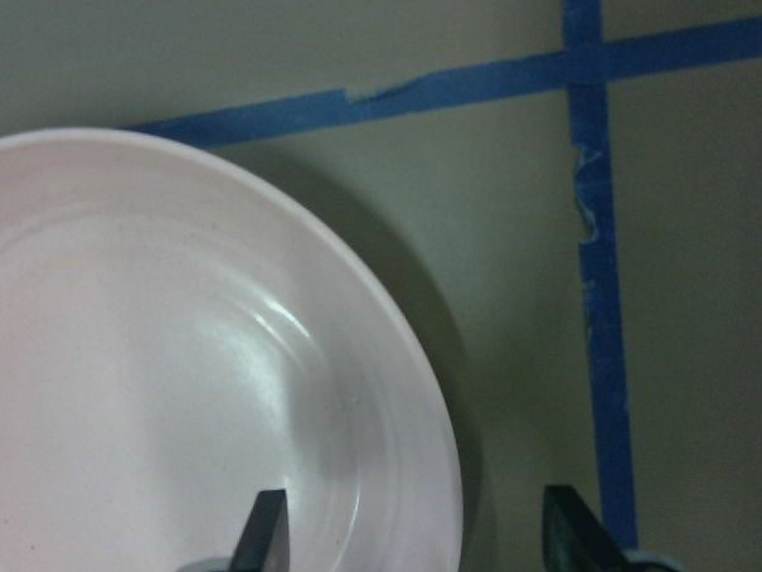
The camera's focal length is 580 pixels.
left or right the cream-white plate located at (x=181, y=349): left
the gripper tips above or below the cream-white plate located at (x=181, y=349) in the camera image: below
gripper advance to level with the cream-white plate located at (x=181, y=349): 0.03 meters
